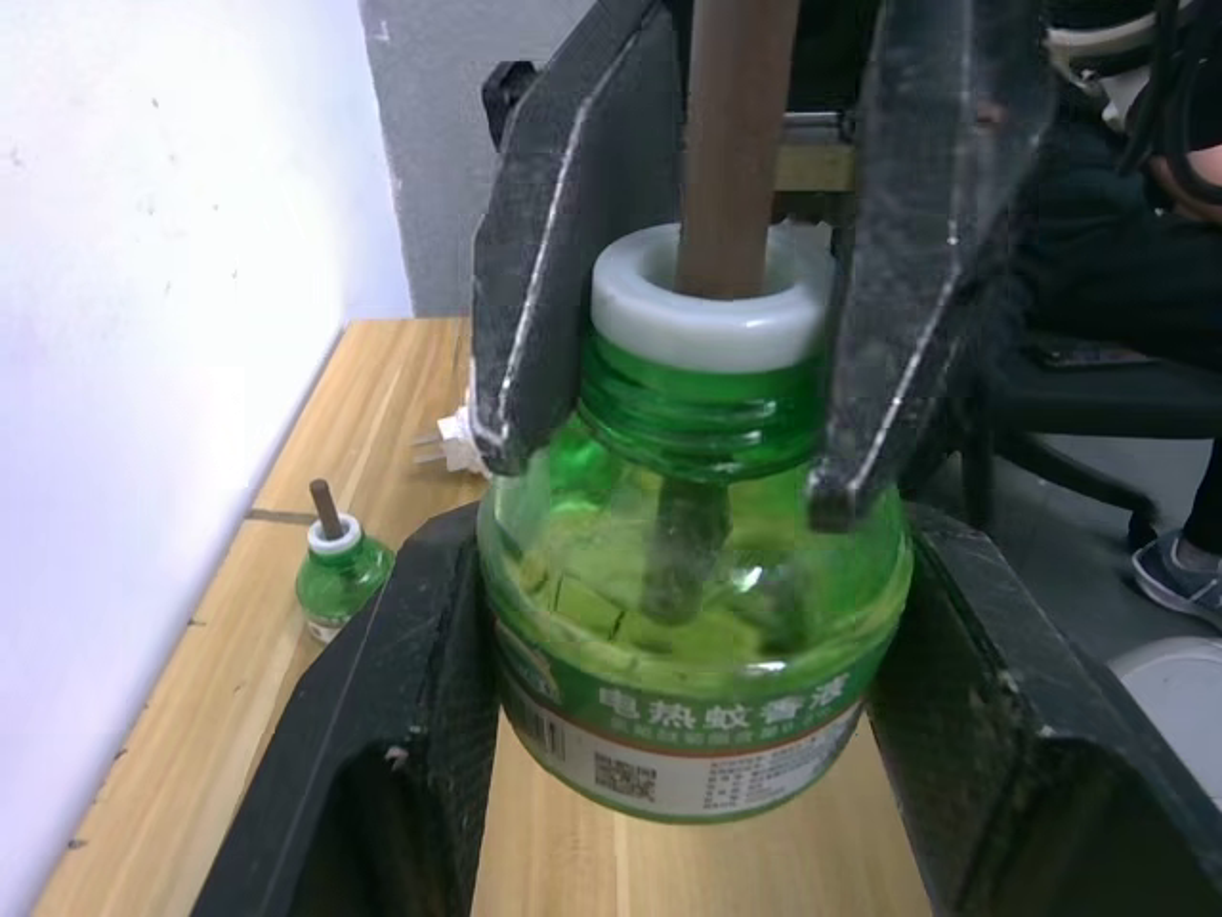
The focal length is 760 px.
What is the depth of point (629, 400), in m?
0.06
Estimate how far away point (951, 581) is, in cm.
6.9
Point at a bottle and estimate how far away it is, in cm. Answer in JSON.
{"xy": [694, 640], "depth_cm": 6.2}
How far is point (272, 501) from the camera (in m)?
0.40
